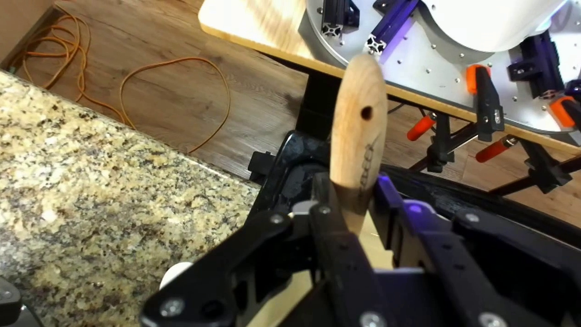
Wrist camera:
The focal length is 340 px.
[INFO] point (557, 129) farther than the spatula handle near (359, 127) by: 0.295 metres.
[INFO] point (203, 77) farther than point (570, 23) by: 0.925 metres.
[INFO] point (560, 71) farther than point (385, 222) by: 0.318 metres.
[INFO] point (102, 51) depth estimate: 1.404 metres.
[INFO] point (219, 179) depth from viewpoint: 0.419 metres.
